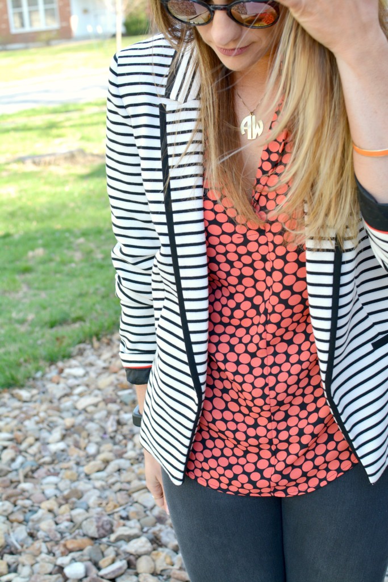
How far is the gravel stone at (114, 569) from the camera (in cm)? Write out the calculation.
Opposite edges: (100, 576), (127, 561)
Real size: about 12.9 cm
Size in pixels = sqrt((127 - 100)^2 + (576 - 561)^2) = 31 px
Focal length: about 640 px
Distance = focal length * real size / size in pixels = 640 * 12.9 / 31 = 266.3 cm
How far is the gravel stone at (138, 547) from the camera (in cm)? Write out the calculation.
Opposite edges: (123, 546), (152, 546)
Real size: about 12.8 cm
Size in pixels = 152 - 123 = 29 px
Distance = focal length * real size / size in pixels = 640 * 12.8 / 29 = 282.5 cm
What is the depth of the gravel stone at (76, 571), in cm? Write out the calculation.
Opposite edges: (63, 570), (86, 570)
Real size: about 9.4 cm
Size in pixels = 86 - 63 = 23 px
Distance = focal length * real size / size in pixels = 640 * 9.4 / 23 = 261.6 cm
